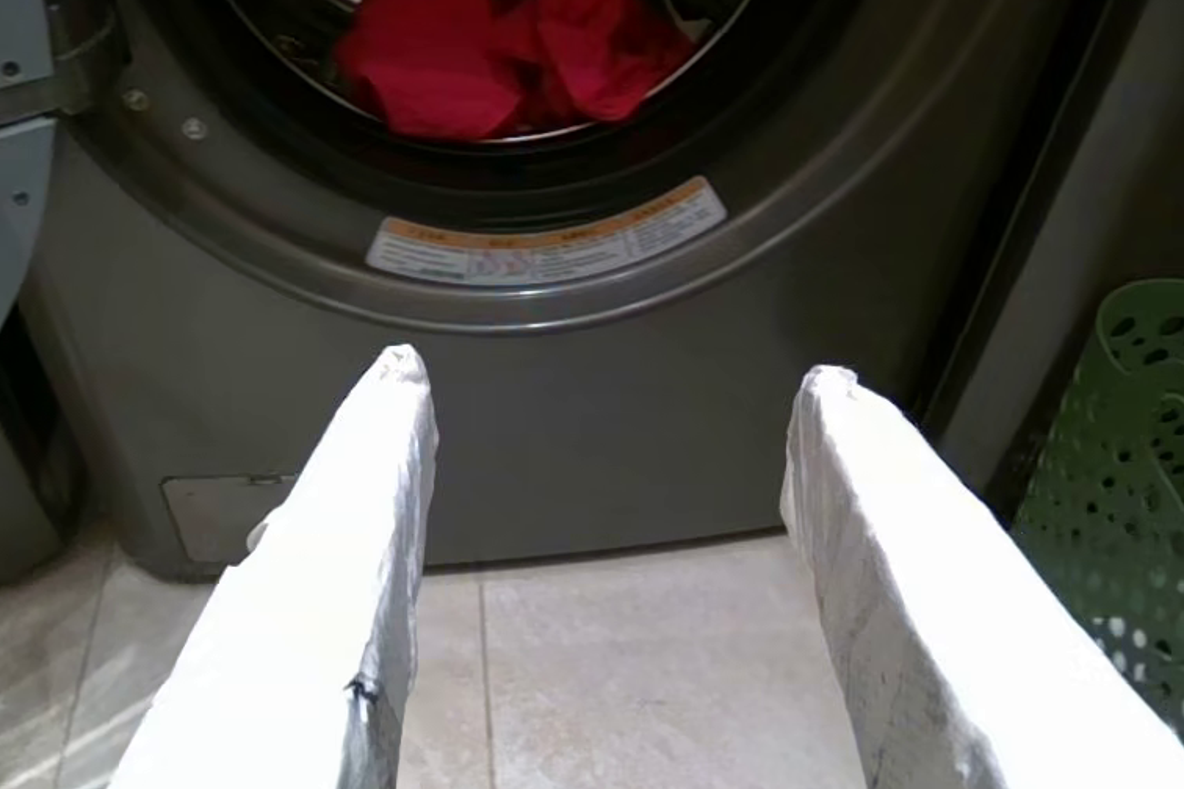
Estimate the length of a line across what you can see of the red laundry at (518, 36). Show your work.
True size ~ 23.6 cm
Edges: (354, 22), (689, 52)
Apparent size = sqrt((689 - 354)**2 + (52 - 22)**2) = 336 px
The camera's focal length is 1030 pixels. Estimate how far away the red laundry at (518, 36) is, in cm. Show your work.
Distance from the camera = focal length * true size / apparent size = 1030 * 23.6 / 336 = 72.3 cm
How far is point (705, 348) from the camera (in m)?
0.746
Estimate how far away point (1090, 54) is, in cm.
64.1
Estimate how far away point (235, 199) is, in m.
0.639
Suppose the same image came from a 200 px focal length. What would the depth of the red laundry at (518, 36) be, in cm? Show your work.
Distance from the camera = focal length * true size / apparent size = 200 * 23.6 / 336 = 14.0 cm
